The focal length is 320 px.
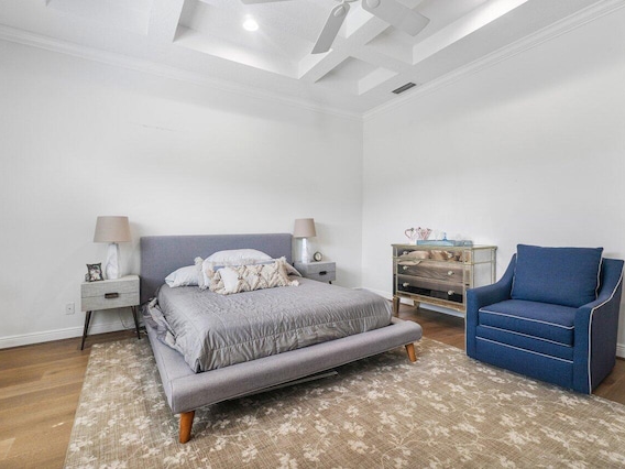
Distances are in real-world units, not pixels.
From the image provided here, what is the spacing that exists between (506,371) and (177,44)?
14.6ft

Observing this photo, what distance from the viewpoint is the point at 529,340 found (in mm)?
2467

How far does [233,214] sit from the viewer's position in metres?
4.48

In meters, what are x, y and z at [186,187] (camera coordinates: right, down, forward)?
(-1.61, -0.60, 4.14)

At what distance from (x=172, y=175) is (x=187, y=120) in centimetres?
75

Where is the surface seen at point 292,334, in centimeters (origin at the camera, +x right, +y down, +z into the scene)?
(-15, 73, 237)

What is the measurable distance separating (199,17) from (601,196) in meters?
4.32

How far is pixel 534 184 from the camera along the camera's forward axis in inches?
136

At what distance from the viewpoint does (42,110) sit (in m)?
3.36

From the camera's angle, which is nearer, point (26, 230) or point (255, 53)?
point (26, 230)

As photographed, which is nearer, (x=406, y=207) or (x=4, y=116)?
(x=4, y=116)

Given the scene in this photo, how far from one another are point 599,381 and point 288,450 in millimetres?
2293

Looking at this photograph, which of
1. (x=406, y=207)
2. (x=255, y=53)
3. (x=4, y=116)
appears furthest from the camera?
(x=406, y=207)

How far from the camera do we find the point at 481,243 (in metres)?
3.92

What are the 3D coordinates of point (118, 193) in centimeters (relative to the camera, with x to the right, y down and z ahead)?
(-223, -47, 374)

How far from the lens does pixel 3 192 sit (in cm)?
320

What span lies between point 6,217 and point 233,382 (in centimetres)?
302

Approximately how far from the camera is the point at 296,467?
1.63 metres

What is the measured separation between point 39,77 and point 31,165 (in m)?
0.91

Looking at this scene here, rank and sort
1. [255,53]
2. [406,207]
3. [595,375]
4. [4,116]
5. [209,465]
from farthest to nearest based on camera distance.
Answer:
[406,207]
[255,53]
[4,116]
[595,375]
[209,465]

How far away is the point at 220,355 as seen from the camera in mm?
2065

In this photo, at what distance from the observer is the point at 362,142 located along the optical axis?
576 centimetres

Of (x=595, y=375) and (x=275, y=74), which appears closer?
(x=595, y=375)
